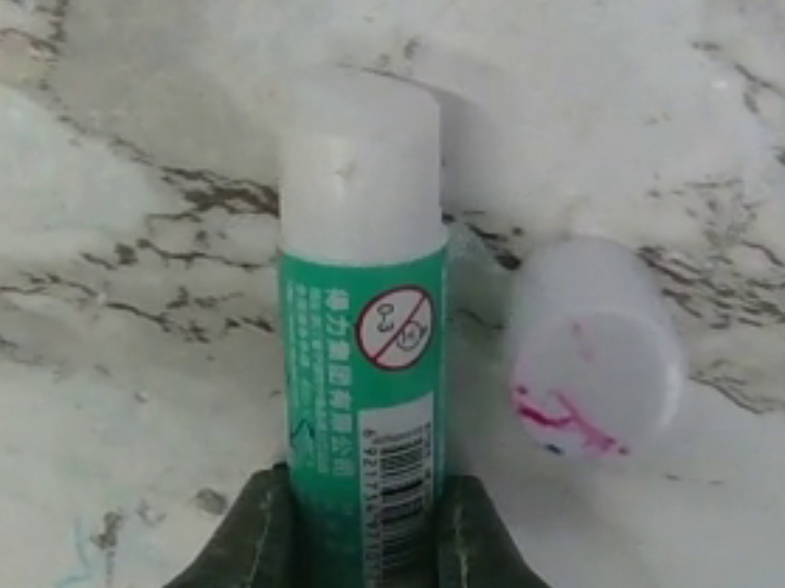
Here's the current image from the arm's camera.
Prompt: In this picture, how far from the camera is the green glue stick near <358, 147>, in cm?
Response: About 11.6 centimeters.

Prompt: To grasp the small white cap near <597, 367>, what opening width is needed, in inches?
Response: About 0.8 inches.

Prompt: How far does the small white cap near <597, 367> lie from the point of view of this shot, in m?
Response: About 0.120 meters.

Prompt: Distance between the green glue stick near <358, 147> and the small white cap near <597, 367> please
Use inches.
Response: About 1.4 inches.

